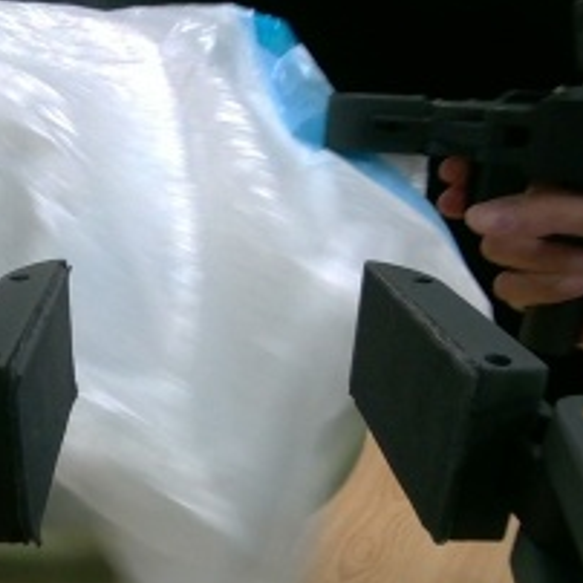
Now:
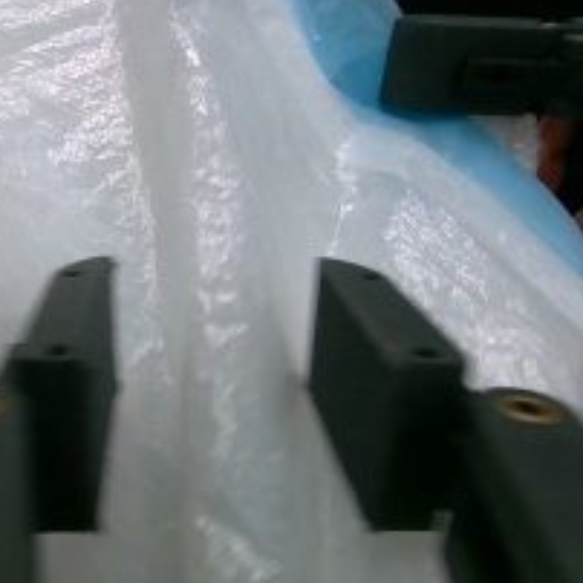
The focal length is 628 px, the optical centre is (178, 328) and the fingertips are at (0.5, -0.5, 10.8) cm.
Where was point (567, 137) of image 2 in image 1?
[464, 175]
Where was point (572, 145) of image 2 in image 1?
[469, 181]
